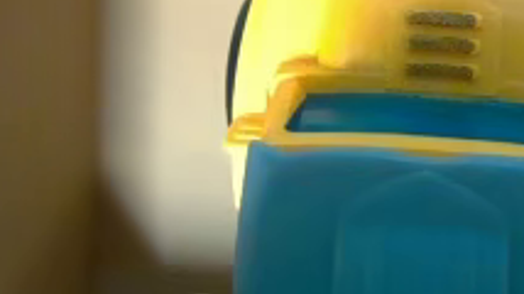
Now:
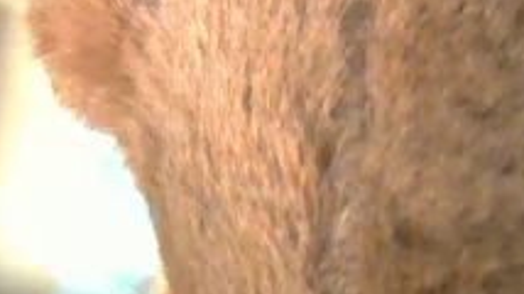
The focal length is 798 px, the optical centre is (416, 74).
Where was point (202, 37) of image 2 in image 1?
moved
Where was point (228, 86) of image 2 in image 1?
moved
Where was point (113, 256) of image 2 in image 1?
hidden
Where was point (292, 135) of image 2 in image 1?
moved
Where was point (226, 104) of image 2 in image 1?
moved
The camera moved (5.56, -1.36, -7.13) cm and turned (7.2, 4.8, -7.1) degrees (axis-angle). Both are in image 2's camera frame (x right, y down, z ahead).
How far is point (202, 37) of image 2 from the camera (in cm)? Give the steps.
In image 1: it moved, so can't triangulate
Estimated depth ≈ 7.0 cm
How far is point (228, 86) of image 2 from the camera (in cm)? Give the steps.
In image 1: it moved, so can't triangulate
Estimated depth ≈ 6.8 cm
